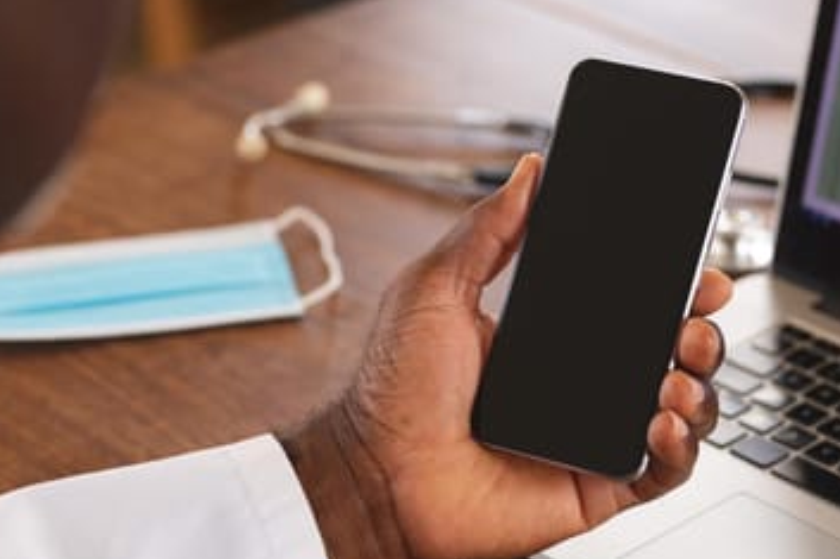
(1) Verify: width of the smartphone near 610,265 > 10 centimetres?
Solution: no
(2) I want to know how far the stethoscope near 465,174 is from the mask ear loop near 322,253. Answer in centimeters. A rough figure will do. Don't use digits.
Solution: nine centimetres
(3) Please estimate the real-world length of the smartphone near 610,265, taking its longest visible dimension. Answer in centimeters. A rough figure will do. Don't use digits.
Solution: fifteen centimetres
